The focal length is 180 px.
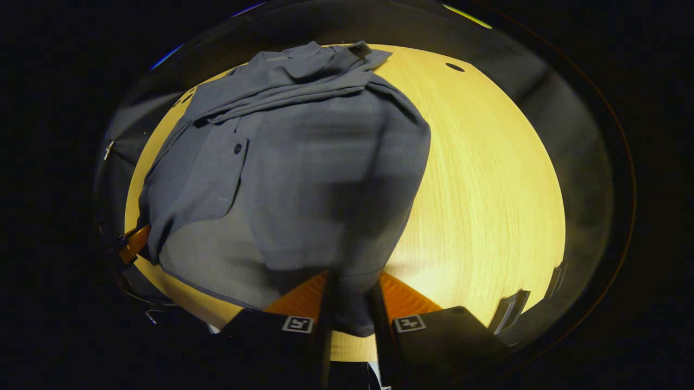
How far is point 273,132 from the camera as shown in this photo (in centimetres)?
18.6

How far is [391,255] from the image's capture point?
148mm

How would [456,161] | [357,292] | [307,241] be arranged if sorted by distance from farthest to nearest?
[456,161] → [307,241] → [357,292]

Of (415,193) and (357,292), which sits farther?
(415,193)

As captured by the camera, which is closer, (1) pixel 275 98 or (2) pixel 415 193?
(2) pixel 415 193

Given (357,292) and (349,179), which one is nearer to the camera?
(357,292)

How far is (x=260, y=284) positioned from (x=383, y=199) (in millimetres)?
154

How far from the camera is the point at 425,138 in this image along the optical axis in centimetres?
17.2

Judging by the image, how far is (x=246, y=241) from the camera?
0.152m

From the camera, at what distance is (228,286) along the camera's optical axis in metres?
0.137

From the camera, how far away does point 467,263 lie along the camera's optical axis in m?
0.138

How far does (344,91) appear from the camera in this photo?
0.188 metres

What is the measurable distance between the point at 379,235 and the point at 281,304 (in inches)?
3.90

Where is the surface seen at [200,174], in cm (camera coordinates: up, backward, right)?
(4.0, -17.3, -20.6)

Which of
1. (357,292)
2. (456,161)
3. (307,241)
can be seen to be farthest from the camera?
(456,161)

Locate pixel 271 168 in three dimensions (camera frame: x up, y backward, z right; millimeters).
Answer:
(38, -172, -83)

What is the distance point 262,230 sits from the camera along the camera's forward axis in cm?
15.4

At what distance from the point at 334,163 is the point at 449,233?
14.1cm

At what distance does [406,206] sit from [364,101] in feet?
0.541

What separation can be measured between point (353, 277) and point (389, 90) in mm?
253

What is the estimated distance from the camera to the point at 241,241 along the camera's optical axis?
152 mm

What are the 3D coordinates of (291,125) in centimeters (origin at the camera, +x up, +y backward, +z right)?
(10.4, -18.8, -7.0)

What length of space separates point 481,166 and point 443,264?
0.145 meters
